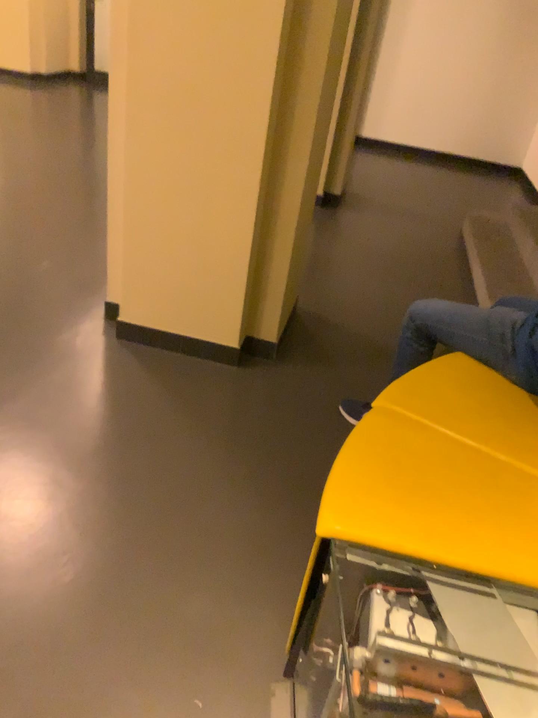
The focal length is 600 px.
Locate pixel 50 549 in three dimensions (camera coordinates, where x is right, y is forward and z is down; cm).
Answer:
(-59, 163, 54)

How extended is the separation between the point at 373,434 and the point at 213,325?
1.20 metres

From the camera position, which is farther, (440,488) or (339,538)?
(440,488)

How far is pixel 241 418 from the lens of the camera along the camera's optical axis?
2275 millimetres

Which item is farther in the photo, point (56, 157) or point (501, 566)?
point (56, 157)

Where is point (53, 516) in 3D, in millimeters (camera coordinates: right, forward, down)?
(-619, 1733, 475)

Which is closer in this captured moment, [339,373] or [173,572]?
[173,572]

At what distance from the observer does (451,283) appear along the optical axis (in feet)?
12.1

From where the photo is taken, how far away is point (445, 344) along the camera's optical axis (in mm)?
2016

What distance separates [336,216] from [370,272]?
3.34 feet

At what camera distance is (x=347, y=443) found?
1.44 metres

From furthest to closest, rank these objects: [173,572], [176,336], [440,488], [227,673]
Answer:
[176,336]
[173,572]
[227,673]
[440,488]

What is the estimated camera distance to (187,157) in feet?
7.17

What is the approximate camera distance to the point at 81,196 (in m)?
4.12

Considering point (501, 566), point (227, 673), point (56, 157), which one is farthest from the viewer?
point (56, 157)

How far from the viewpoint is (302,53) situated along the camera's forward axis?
2.04 m

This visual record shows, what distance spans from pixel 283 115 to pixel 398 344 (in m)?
0.92

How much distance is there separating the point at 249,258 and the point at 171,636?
140 cm

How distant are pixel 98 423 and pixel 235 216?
2.99ft

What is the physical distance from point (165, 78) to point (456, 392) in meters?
1.43

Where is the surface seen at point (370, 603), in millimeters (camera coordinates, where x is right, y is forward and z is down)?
(201, 1186, 496)

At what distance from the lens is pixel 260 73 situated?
201cm

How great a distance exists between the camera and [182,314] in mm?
2525
